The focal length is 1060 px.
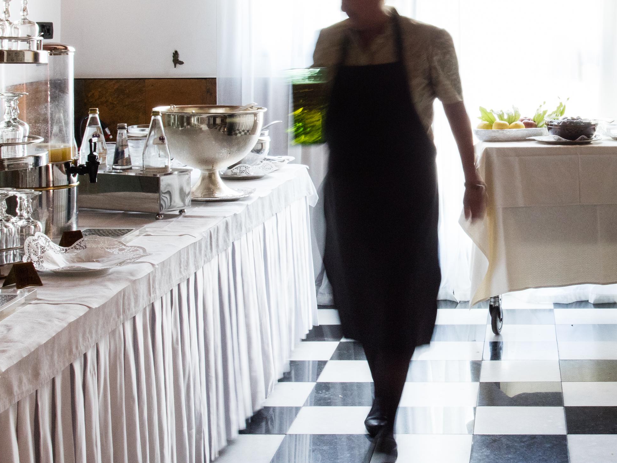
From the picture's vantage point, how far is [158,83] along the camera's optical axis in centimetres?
577

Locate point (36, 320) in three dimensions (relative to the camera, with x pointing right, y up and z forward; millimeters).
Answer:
(-510, -164, 2195)

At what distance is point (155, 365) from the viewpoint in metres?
2.83

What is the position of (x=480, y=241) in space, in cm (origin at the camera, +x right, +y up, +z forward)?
(75, -5, 461)

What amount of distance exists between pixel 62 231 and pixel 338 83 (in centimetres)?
87

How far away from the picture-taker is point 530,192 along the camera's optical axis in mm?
4546

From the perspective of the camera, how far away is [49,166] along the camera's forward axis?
2.86 meters

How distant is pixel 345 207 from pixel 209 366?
2.11 feet

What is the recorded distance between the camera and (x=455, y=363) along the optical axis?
442 cm

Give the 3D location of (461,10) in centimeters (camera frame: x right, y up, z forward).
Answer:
(77, 113, 533)

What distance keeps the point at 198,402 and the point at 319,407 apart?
0.79 m

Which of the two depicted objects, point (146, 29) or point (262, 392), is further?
point (146, 29)

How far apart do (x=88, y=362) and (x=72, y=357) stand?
148 millimetres

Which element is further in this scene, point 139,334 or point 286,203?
point 286,203

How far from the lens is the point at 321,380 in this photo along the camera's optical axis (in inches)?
168

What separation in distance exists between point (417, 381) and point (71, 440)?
207 cm

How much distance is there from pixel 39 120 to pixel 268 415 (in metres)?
2.15

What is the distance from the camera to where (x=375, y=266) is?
3301 mm

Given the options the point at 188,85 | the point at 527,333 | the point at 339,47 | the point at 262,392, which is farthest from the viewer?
the point at 188,85

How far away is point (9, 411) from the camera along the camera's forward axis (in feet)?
6.71

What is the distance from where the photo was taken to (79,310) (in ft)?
7.49

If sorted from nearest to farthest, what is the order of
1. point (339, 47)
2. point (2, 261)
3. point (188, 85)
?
1. point (2, 261)
2. point (339, 47)
3. point (188, 85)

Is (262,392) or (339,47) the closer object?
(339,47)
